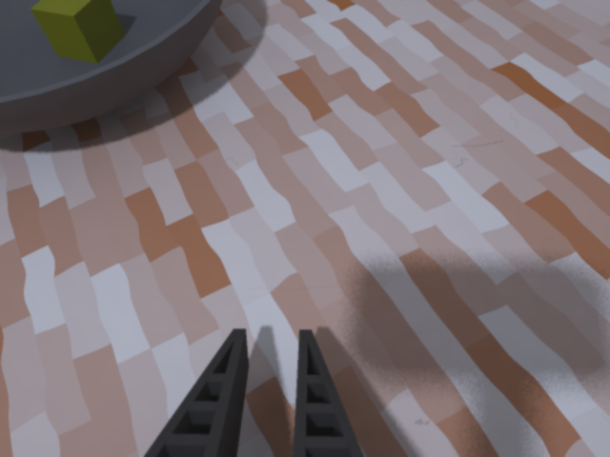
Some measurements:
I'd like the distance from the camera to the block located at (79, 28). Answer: 204 millimetres
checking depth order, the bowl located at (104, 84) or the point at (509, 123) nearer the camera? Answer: The bowl located at (104, 84)
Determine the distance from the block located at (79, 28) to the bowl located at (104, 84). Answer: 71 millimetres
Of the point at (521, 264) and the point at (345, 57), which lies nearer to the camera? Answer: The point at (521, 264)
